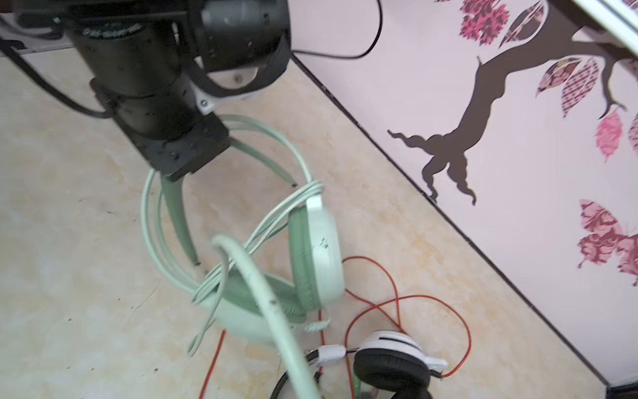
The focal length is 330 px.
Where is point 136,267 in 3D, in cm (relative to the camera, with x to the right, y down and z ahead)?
(-23.1, 8.3, 43.6)

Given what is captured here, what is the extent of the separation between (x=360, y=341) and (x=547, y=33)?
1.825ft

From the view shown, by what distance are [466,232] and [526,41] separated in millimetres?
382

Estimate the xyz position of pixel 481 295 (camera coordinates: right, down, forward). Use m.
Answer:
(0.328, 0.183, 0.637)

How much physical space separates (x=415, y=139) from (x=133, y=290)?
0.612 metres

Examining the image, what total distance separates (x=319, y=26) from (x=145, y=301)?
663 mm

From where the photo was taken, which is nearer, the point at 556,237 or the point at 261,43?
the point at 261,43

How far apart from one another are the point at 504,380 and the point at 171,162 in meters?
0.614

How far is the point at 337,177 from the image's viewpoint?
668 mm

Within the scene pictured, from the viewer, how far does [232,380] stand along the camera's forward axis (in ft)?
1.312

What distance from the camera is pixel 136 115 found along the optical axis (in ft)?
0.823

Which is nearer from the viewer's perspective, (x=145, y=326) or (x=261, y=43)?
(x=261, y=43)

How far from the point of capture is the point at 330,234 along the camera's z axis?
1.055ft

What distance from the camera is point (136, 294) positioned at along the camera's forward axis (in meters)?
0.417

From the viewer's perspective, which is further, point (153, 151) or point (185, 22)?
point (153, 151)

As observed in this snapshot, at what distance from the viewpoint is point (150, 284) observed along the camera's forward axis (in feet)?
1.409

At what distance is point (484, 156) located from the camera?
2.225 ft

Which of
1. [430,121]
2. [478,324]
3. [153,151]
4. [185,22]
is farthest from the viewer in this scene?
[430,121]

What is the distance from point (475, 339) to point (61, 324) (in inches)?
23.99

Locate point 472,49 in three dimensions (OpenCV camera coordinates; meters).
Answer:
(0.289, -0.260, 0.619)

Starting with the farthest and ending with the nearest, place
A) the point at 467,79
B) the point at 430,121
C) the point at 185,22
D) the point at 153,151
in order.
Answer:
the point at 430,121
the point at 467,79
the point at 153,151
the point at 185,22

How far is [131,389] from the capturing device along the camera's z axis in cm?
36.1

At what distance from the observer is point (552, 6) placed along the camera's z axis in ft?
1.711
